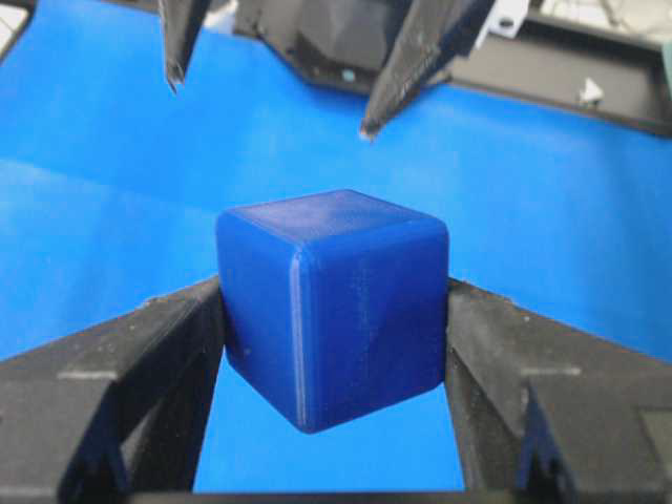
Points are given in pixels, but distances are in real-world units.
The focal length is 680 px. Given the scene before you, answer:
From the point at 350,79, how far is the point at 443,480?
378mm

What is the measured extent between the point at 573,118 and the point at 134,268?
18.33 inches

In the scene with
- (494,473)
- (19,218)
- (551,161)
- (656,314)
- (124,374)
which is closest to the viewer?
(124,374)

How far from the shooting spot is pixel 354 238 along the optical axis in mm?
116

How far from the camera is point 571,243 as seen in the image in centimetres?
59.8

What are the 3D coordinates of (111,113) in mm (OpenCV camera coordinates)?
(-188, -126, 584)

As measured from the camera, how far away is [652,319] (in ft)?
1.857

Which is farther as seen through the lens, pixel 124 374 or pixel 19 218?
pixel 19 218

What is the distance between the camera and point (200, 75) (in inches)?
24.95

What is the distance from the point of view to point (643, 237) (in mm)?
618

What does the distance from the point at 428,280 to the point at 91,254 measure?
1.367 feet

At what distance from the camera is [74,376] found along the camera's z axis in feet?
0.294

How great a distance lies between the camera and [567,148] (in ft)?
2.195

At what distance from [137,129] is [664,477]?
558 millimetres

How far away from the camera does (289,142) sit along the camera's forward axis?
607 millimetres

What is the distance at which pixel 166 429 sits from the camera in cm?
12.2

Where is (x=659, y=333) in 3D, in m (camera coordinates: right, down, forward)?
(0.269, 0.060, 0.559)

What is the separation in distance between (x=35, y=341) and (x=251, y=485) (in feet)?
0.558

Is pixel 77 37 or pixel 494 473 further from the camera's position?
pixel 77 37

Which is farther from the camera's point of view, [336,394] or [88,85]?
[88,85]

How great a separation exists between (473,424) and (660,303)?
519 millimetres

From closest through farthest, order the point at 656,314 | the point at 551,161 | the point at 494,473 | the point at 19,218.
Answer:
1. the point at 494,473
2. the point at 19,218
3. the point at 656,314
4. the point at 551,161

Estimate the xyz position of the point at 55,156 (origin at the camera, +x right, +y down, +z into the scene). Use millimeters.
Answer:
(-220, -83, 543)
